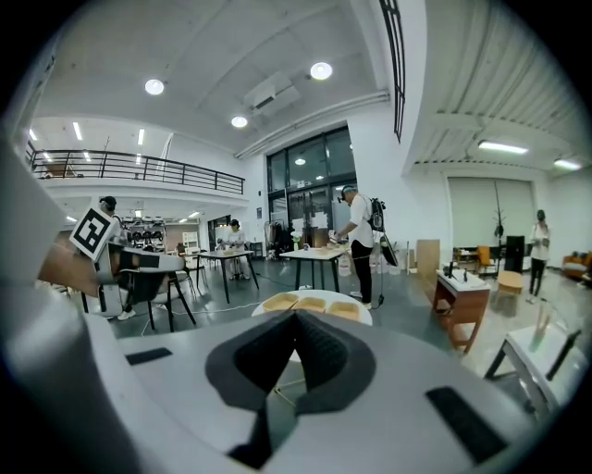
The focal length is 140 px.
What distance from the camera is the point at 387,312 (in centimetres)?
142.4

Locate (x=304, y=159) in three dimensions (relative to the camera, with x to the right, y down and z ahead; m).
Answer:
(0.266, -2.895, 4.640)

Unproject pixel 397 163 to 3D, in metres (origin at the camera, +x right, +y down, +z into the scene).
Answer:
(2.577, -1.979, 2.899)

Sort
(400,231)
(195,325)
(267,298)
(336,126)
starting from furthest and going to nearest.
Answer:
(336,126) > (400,231) > (267,298) > (195,325)

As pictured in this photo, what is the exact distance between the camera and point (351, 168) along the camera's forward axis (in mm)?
3832

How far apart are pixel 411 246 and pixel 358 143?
313.2cm

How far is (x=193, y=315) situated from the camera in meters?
1.519

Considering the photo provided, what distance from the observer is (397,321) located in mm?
1212

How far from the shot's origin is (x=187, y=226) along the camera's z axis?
281.72 inches

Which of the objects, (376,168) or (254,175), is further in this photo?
(254,175)

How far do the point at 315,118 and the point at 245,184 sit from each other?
3.782 meters

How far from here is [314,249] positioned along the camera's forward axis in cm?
206.4

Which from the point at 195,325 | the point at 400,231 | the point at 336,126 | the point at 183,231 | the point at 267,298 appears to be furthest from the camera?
the point at 183,231

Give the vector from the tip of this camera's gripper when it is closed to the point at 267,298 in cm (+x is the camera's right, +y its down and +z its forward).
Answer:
(-46.4, 87.9, 200.1)

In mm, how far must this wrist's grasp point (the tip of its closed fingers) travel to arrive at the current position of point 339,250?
1751

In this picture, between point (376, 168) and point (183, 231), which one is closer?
point (376, 168)

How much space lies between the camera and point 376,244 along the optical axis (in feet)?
9.780

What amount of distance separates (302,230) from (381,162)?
10.518 feet

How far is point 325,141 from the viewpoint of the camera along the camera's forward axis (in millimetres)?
4140

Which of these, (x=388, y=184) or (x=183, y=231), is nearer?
(x=388, y=184)

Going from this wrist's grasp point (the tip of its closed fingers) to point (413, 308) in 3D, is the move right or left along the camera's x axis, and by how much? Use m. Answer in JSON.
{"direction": "right", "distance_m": 1.471}

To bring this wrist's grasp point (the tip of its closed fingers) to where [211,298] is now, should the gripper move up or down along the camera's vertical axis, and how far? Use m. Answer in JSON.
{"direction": "down", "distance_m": 0.953}

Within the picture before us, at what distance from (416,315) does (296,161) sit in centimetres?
542.3

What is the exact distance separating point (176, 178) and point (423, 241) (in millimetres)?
7127

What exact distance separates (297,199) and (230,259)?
9.939 ft

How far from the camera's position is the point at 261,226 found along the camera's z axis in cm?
526.2

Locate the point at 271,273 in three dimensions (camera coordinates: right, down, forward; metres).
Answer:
(-0.662, 0.859, 3.491)
